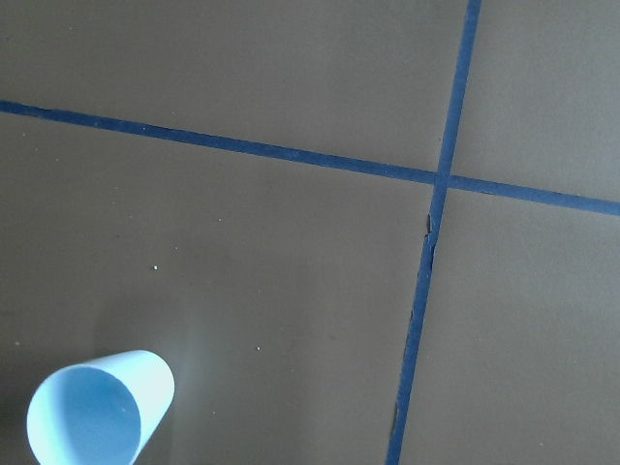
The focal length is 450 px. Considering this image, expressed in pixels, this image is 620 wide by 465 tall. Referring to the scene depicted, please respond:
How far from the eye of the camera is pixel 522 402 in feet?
1.133

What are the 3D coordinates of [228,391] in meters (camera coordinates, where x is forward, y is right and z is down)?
(0.360, -0.067, 0.129)

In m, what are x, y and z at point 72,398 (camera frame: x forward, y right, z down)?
(0.318, -0.170, 0.119)

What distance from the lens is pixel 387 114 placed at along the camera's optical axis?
357 mm

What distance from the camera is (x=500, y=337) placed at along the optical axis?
1.141 feet

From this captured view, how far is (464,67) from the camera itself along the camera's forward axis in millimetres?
354

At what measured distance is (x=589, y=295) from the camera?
0.344 meters

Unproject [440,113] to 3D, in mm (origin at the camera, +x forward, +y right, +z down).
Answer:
(355, 102, -93)

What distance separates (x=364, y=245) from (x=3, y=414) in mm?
331

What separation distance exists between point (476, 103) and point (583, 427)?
26.4 cm

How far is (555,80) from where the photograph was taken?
0.349m

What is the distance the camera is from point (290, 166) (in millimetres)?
361

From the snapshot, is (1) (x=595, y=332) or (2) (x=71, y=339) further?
(2) (x=71, y=339)

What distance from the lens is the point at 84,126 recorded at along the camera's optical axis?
37.3 centimetres

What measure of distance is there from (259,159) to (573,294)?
26.8 cm

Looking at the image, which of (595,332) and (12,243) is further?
(12,243)

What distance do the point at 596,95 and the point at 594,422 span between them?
253mm

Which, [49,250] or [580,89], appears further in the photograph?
[49,250]

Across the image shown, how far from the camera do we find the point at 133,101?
0.371 m

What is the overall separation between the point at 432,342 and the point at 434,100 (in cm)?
19.1

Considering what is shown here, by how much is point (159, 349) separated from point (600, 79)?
409 millimetres
